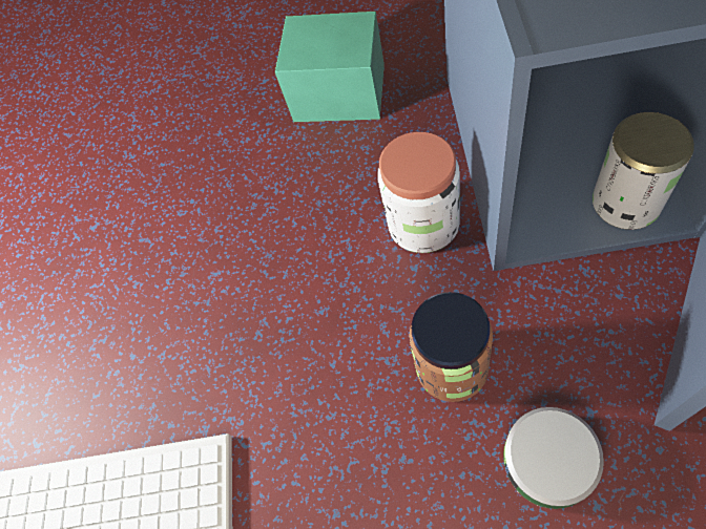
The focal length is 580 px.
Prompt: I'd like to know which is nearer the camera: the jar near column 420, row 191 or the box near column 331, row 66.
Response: the jar

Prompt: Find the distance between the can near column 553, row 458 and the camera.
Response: roughly 507 millimeters

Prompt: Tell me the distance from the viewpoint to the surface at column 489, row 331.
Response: roughly 490 millimeters

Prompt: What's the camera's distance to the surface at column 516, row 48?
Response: roughly 376 millimeters

